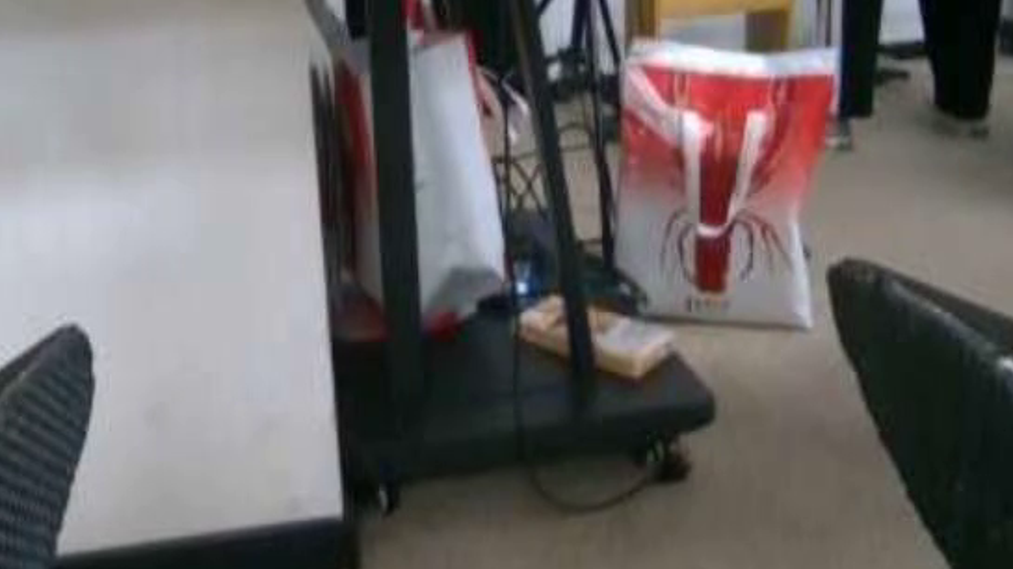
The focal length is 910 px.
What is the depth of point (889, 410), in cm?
10.8
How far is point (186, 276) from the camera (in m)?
0.861
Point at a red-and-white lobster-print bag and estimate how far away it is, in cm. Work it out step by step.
Pixel: (723, 129)
Endpoints: (621, 178), (807, 188)
Apparent size = √((807 - 621)² + (188 - 178)²) = 186 px
Real size ≈ 26.0 cm
Distance from the camera = focal length · real size / apparent size = 910 · 26.0 / 186 = 127.2 cm
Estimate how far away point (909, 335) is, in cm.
10.3
